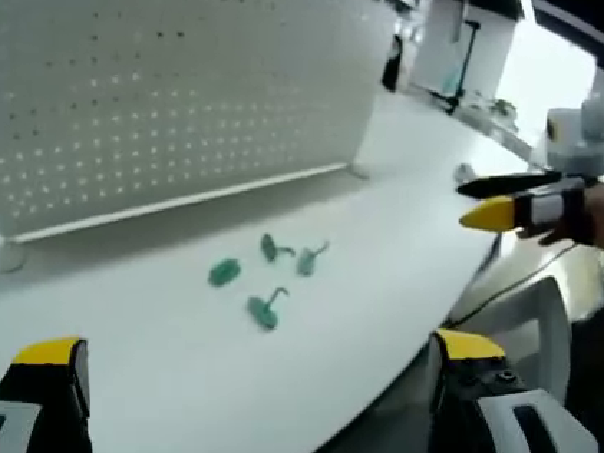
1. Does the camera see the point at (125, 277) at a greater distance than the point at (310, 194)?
no
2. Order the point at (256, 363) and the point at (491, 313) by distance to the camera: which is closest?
the point at (256, 363)
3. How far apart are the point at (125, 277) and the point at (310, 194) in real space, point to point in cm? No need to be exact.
36cm
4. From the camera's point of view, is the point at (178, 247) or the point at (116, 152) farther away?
the point at (178, 247)
